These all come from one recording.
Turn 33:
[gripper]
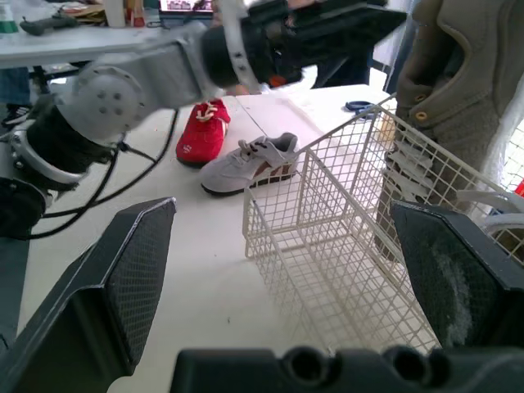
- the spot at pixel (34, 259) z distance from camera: 35.5 cm
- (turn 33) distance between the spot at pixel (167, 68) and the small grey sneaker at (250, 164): 24.6 cm
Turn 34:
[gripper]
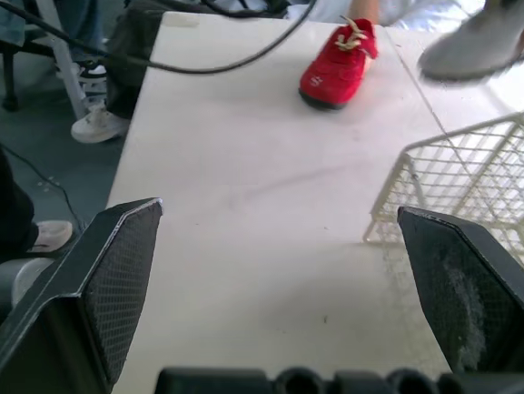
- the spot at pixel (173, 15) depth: 60.0 cm
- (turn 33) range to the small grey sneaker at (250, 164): 46.7 cm
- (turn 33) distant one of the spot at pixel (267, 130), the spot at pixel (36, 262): the spot at pixel (267, 130)
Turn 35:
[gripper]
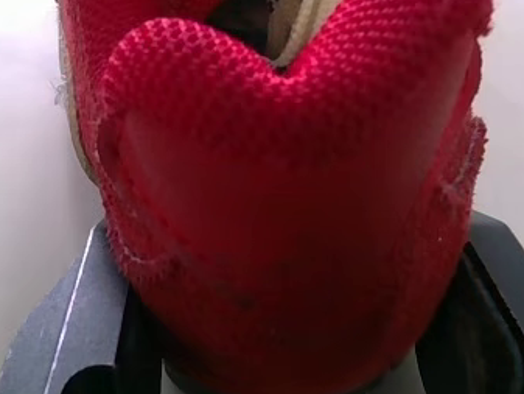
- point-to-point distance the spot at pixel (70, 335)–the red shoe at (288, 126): 3.3 cm
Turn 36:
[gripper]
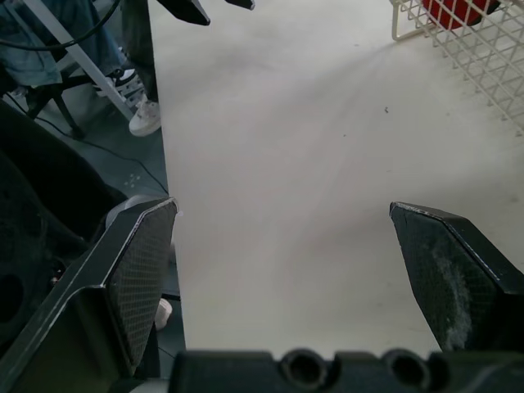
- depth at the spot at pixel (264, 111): 27.8 cm
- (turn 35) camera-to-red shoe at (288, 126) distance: 5.6 cm
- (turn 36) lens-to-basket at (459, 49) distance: 24.3 cm
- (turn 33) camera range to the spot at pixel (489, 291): 6.0 cm
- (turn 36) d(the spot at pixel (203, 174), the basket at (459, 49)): 22.3 cm
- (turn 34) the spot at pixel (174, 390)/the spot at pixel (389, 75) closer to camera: the spot at pixel (174, 390)
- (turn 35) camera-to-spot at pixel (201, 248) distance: 6.1 cm
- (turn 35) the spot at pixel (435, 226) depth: 6.7 cm
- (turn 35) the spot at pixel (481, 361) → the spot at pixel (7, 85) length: 11.6 cm
